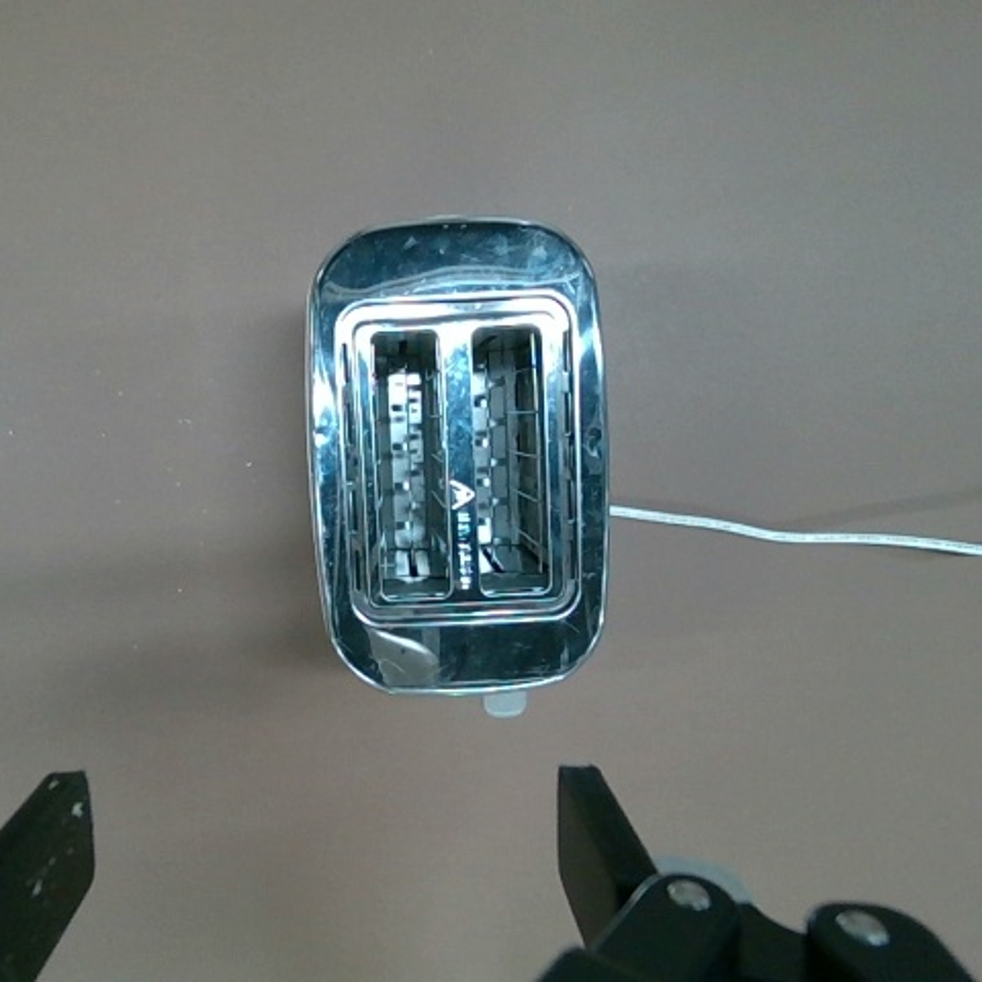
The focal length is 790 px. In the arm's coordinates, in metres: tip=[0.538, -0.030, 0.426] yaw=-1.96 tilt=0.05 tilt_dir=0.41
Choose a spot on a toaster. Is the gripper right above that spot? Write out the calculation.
Toaster: pixel (459, 481)
Going straight down, the gripper lands at: (371, 569)
Offset right in the picture ~ 0.046 m
Offset up in the picture ~ 0.046 m
Picture right, in the arm's axes = (cos(yaw), sin(yaw)) = (cos(-1.96), sin(-1.96)) = (-0.379, -0.925)
Picture up, in the arm's axes = (-sin(yaw), cos(yaw)) = (0.925, -0.379)
Move = offset right * picture right + offset up * picture up = 0.046 * (-0.379, -0.925) + 0.046 * (0.925, -0.379) = (0.025, -0.060) m
Goal = tip + move = (0.538, -0.030) + (0.025, -0.060) = (0.563, -0.090) m
Length of the move = sqrt(0.025**2 + (-0.060)**2) = 0.065 m
Lined up (within 0.02 m)? 0.065 >= 0.02, so no
